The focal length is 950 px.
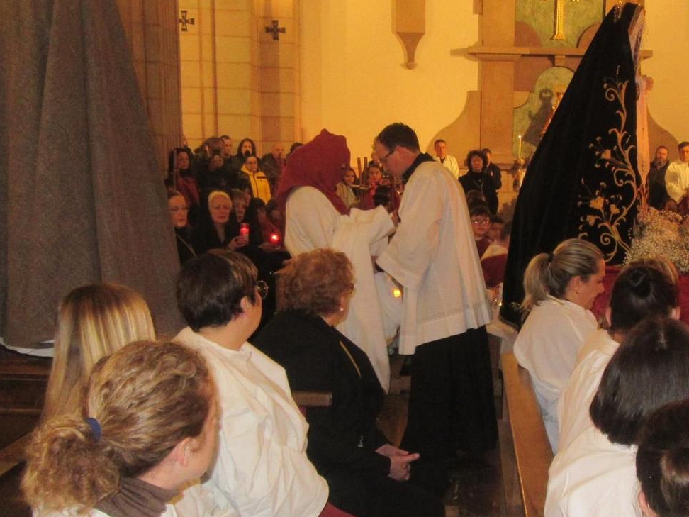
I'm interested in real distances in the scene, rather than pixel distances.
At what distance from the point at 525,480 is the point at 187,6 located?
11.0 m

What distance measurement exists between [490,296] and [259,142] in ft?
26.9

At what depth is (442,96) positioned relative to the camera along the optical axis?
48.5ft

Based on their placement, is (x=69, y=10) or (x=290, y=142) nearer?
(x=69, y=10)

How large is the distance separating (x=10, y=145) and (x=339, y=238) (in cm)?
245

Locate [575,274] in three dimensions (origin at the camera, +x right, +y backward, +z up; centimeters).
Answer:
(93, -376, -6)

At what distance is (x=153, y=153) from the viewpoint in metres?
3.11

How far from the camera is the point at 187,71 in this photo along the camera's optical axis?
12620 millimetres

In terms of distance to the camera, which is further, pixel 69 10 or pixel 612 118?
pixel 612 118

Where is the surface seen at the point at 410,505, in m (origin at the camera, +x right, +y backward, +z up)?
(0.23, -3.27, -0.86)

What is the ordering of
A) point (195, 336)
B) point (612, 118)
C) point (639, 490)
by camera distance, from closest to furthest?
point (639, 490) < point (195, 336) < point (612, 118)

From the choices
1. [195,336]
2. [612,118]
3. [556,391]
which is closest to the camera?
[195,336]

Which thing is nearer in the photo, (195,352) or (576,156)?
(195,352)

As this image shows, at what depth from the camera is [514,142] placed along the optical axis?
14533 millimetres

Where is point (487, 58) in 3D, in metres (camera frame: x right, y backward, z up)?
(2.18, -14.57, 3.01)

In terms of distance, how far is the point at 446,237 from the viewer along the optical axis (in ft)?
15.8

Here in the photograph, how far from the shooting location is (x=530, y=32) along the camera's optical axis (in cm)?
1456

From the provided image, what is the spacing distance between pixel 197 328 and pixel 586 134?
2.56 metres

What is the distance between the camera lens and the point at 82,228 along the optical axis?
9.35ft

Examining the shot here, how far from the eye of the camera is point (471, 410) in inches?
191

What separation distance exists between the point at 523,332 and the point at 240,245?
3029 mm

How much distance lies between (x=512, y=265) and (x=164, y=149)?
342 centimetres

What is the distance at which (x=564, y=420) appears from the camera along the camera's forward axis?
283cm
